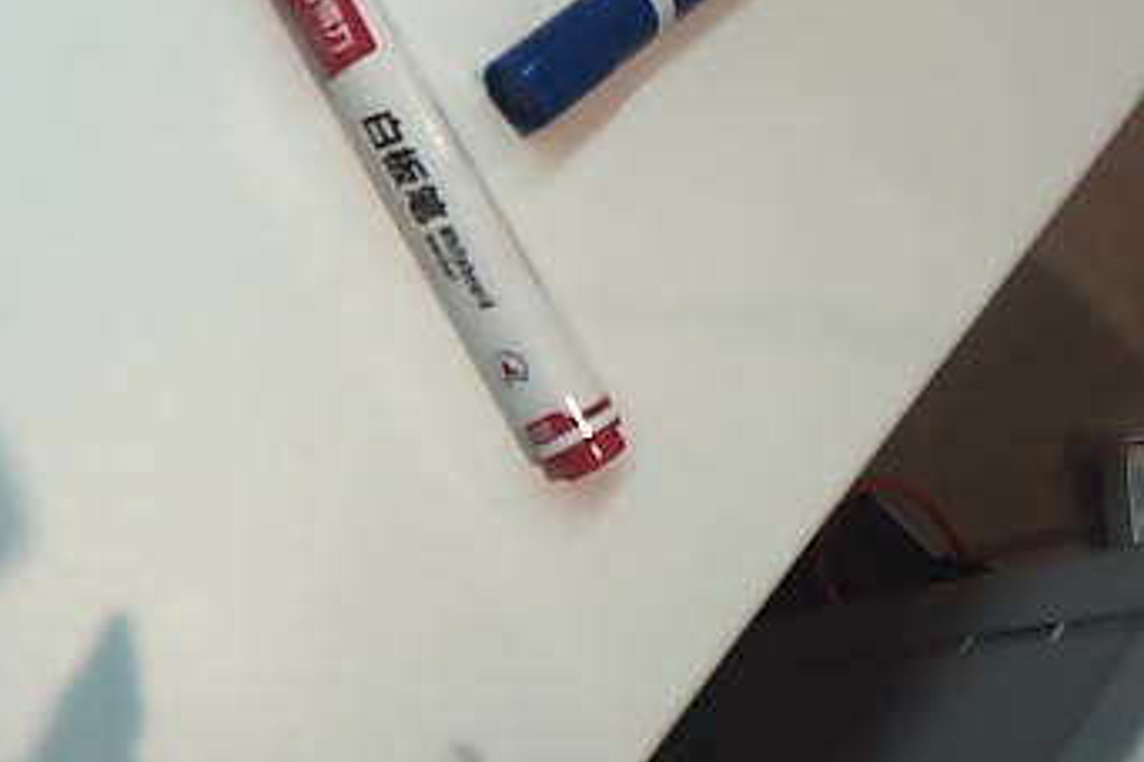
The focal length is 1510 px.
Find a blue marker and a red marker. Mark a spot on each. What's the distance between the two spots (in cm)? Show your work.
Blue marker: at (563, 58), depth ≈ 26.9 cm
Red marker: at (436, 198), depth ≈ 25.9 cm
Offset across the image ≈ 3.4 cm
Depth offset = 26.9 − 25.9 = 1.0 cm
Distance = √(offset across the image² + depth offset²) = √(3.4² + 1.0²) = 3.5 cm
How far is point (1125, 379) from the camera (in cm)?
113.7
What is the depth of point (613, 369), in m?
0.27
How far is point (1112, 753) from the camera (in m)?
0.30
